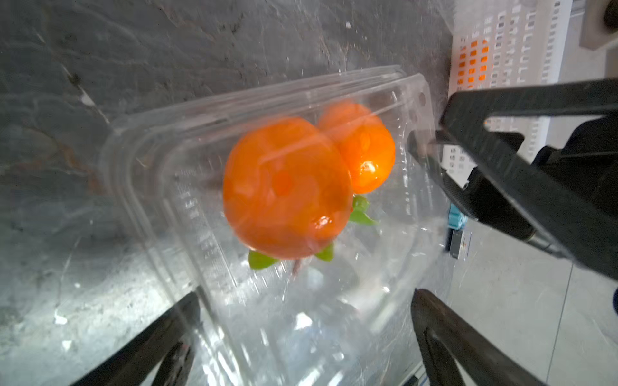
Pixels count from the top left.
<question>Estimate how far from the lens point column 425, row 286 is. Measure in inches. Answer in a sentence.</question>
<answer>Looking through the camera, point column 425, row 286 is about 15.8 inches away.</answer>
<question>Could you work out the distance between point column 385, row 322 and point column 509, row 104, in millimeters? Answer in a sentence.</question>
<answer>The distance separating point column 385, row 322 and point column 509, row 104 is roughly 318 millimeters.</answer>
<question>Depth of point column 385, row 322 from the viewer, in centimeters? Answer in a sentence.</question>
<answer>Point column 385, row 322 has a depth from the camera of 31.3 centimeters.</answer>
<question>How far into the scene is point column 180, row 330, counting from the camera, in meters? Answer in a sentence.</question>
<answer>Along the camera's viewing axis, point column 180, row 330 is 0.080 meters out.</answer>
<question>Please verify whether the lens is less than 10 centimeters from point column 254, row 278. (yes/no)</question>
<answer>No</answer>
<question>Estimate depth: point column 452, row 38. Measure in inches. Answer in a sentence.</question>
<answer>Point column 452, row 38 has a depth from the camera of 12.5 inches.</answer>
